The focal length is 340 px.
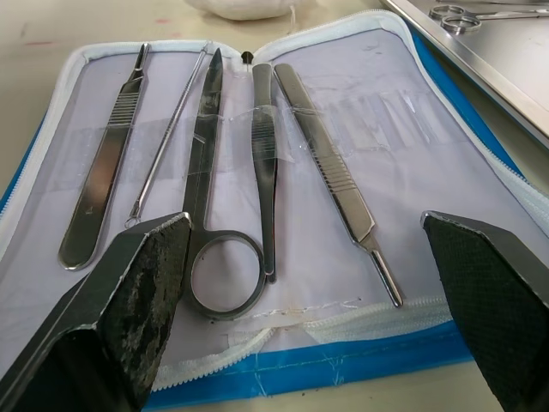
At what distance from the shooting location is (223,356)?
0.084m

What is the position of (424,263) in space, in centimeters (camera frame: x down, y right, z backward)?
(1.7, 4.3, -9.6)

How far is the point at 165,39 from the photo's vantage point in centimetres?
20.7

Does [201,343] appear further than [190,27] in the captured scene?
No

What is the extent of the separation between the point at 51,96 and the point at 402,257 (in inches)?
6.74

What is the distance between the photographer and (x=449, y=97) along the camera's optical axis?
0.467 feet

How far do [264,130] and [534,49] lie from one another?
169 millimetres

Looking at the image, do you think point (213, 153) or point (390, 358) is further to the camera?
point (213, 153)

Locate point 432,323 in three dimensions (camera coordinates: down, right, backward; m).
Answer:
(0.031, 0.041, -0.086)

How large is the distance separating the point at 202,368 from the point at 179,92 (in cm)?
12.2

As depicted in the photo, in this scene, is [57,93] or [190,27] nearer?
[57,93]

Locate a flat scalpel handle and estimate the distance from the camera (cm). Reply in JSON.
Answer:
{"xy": [105, 184], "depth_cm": 12.0}

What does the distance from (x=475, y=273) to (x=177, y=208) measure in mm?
87

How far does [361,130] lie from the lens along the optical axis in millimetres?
132

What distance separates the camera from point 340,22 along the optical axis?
0.606 ft

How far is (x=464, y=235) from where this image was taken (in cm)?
7.8

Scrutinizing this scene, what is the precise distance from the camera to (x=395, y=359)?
8.2 cm

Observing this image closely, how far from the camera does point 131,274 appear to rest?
0.206ft
